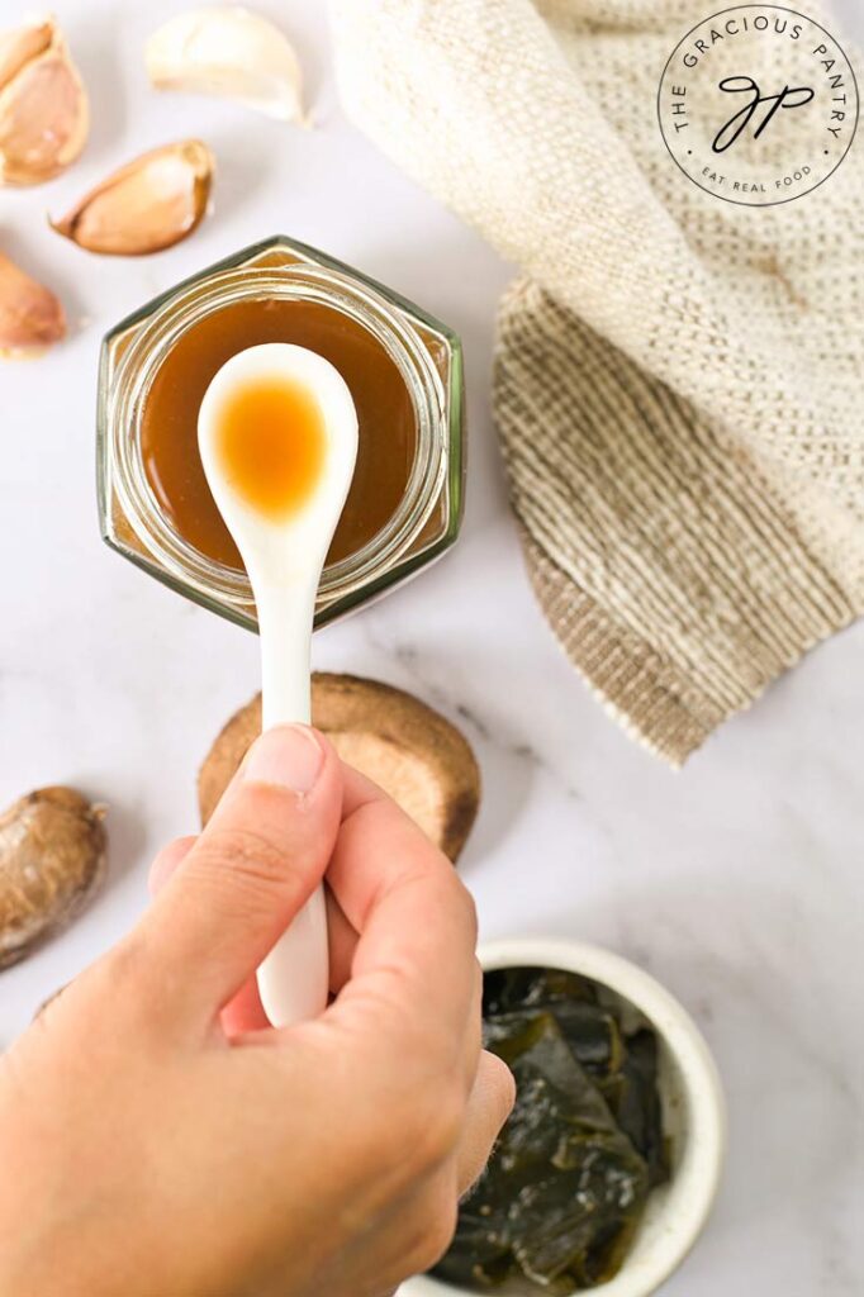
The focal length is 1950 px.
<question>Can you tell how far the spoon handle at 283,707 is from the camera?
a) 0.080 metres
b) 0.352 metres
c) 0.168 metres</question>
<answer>b</answer>
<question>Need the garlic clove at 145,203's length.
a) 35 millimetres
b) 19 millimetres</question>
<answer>a</answer>
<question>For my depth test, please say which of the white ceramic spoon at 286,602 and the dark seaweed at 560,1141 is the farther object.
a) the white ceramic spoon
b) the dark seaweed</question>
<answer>b</answer>
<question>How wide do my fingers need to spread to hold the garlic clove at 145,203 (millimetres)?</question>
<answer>20 millimetres</answer>
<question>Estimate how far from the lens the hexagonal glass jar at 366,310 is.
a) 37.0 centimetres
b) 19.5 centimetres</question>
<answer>a</answer>
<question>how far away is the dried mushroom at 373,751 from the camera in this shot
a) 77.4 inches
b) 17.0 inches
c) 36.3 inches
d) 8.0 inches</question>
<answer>b</answer>
